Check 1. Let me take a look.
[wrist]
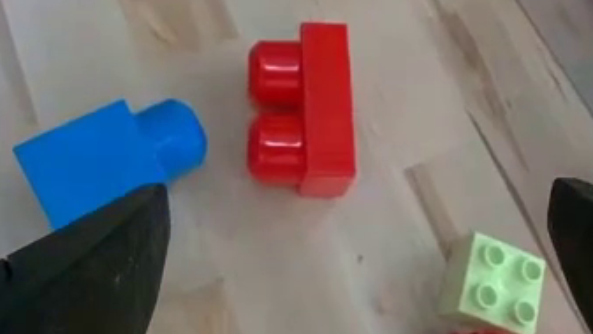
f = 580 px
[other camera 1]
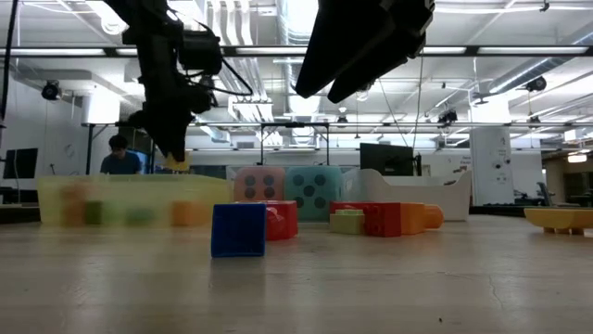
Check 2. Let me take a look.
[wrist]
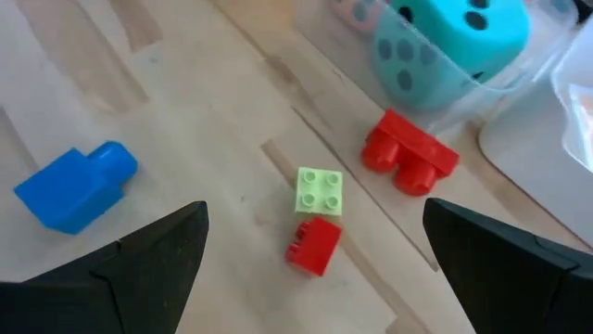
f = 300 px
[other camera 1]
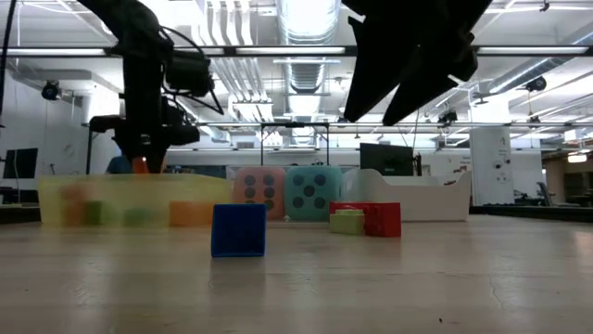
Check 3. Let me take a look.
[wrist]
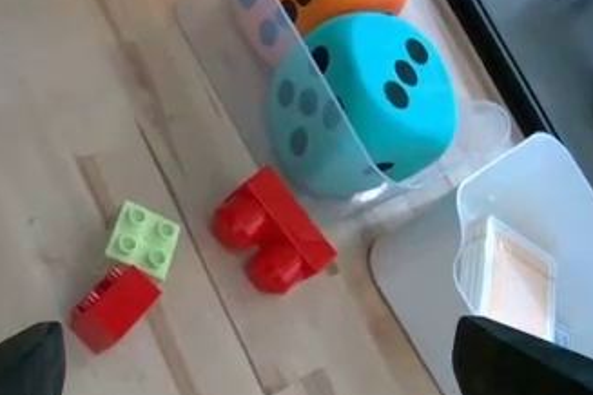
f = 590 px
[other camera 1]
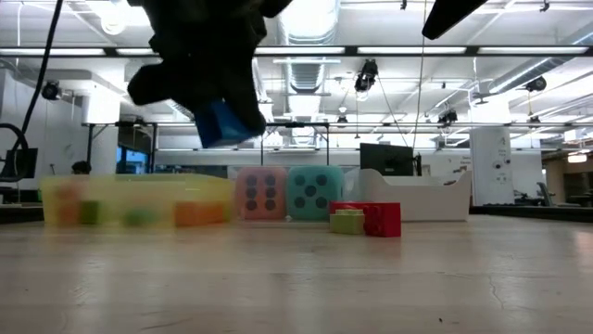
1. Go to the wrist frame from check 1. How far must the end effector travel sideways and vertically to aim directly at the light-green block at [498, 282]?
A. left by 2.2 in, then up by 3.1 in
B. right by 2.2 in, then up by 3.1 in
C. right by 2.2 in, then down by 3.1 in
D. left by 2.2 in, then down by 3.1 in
C. right by 2.2 in, then down by 3.1 in
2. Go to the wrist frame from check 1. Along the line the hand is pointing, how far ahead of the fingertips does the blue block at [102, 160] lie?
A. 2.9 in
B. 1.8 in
A. 2.9 in
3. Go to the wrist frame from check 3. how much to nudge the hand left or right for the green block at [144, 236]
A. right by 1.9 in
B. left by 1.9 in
B. left by 1.9 in
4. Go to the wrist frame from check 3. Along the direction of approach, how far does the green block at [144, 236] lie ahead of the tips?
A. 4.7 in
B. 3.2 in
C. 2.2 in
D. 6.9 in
D. 6.9 in
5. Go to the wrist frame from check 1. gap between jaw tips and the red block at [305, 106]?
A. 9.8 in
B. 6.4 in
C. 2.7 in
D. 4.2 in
D. 4.2 in
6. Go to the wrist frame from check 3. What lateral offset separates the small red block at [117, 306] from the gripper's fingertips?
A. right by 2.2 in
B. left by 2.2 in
B. left by 2.2 in
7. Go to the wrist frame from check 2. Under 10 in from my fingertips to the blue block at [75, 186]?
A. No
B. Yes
B. Yes
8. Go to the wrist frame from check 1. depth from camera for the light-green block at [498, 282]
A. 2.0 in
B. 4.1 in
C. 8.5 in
C. 8.5 in
